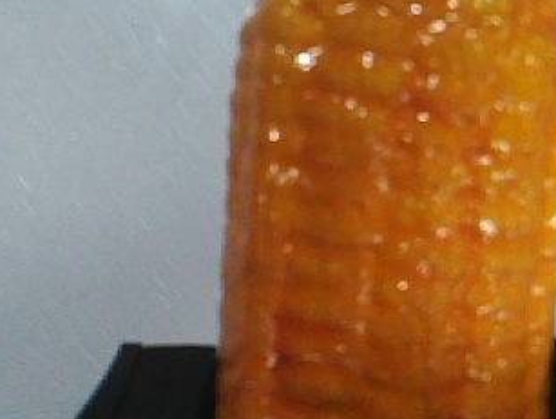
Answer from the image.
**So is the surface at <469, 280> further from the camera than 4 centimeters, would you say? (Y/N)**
Y

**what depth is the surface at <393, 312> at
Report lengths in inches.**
3.6 inches

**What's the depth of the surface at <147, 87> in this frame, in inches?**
8.2 inches

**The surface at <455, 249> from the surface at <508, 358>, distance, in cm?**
1.4 centimeters

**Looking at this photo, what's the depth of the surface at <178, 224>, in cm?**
20.2 centimeters

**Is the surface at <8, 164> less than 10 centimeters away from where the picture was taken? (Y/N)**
N

